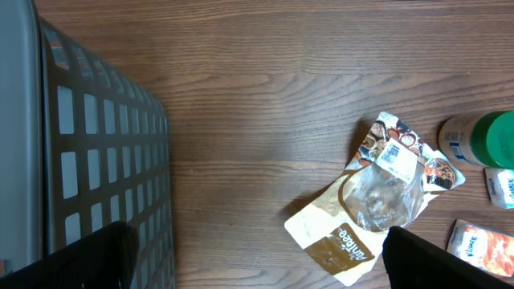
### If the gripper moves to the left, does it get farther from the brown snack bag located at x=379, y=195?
yes

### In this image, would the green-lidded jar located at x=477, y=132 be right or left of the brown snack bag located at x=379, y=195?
right

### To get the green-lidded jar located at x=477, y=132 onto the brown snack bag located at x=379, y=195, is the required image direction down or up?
down

